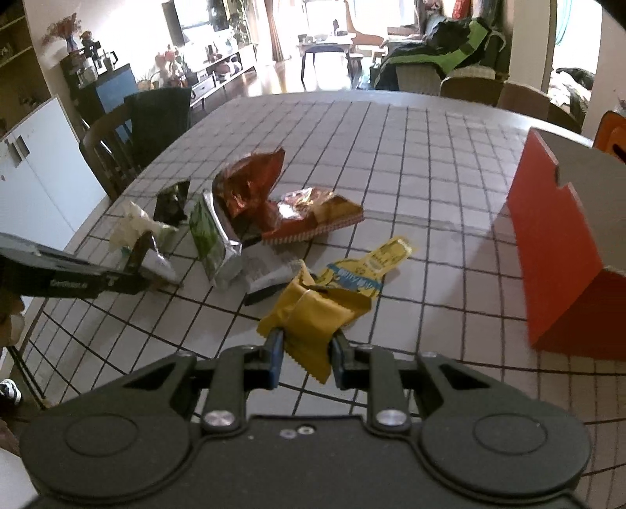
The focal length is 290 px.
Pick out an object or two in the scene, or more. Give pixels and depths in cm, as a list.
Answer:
- yellow packet (313, 317): 13.5 cm

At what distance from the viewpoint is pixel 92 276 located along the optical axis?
16.0 centimetres

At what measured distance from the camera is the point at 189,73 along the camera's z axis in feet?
8.198

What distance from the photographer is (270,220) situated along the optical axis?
10.22 inches

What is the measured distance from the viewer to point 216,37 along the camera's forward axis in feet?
9.569

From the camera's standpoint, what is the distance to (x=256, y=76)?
348.4cm

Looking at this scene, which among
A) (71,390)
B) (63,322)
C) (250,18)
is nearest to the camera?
(71,390)

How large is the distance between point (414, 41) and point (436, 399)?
2.964 meters

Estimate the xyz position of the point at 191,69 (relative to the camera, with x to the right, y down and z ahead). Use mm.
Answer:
(-1303, -2218, 2550)

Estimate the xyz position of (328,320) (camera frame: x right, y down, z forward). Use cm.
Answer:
(1.0, 2.5, 13.3)

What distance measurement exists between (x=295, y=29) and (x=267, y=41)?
0.499 m

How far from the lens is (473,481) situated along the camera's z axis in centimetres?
3.4

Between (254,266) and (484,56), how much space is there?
215.2 centimetres

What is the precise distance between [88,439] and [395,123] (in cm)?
53.8

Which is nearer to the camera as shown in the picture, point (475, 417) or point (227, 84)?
point (475, 417)

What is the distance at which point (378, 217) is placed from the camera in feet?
1.005

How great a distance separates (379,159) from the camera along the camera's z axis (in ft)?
1.243

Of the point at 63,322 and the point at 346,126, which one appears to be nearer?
the point at 63,322
